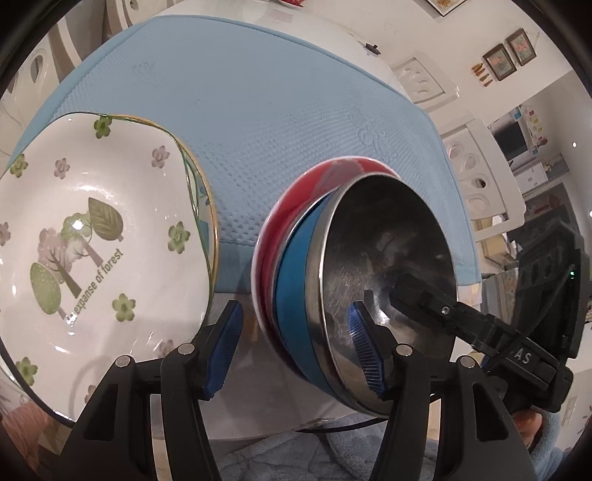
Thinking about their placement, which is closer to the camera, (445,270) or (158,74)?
(445,270)

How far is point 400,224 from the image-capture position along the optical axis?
0.415 ft

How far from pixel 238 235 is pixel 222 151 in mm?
78

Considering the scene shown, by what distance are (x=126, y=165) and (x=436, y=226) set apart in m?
0.19

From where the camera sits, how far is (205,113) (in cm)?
17.7

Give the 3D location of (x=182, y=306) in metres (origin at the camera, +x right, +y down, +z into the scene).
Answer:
(-0.054, 0.029, 0.097)

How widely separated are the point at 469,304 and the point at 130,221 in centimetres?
47.1

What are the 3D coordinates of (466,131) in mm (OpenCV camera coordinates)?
(502, -337, 455)

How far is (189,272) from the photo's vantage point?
0.10 metres

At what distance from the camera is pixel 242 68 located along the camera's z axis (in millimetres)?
220

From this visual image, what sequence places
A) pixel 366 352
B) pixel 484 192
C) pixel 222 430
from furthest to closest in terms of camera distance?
pixel 484 192, pixel 222 430, pixel 366 352

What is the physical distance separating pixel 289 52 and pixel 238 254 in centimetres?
36.1

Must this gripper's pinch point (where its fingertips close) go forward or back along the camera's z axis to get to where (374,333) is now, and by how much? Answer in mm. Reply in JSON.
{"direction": "back", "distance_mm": 48}

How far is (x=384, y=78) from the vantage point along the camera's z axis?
0.50 metres

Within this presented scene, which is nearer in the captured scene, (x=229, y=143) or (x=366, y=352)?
(x=366, y=352)

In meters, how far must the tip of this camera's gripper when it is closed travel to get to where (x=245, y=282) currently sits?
0.04

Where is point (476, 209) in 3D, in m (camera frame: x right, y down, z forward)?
(0.476, -0.097, 0.448)

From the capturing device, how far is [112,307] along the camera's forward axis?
0.09 m

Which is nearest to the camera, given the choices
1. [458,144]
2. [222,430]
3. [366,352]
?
[366,352]

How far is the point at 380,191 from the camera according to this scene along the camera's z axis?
115 millimetres

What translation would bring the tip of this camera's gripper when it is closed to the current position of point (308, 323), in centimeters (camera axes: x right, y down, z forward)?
(0.5, -0.9, -5.8)

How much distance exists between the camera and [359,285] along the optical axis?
0.13 meters

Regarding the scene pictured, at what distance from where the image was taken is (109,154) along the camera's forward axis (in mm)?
93

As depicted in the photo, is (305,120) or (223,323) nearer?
(223,323)

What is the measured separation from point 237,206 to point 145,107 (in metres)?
0.14

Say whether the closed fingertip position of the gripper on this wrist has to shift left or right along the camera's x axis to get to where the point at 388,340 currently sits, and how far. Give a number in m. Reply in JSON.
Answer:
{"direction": "right", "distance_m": 0.037}

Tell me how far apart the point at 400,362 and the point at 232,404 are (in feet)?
0.39
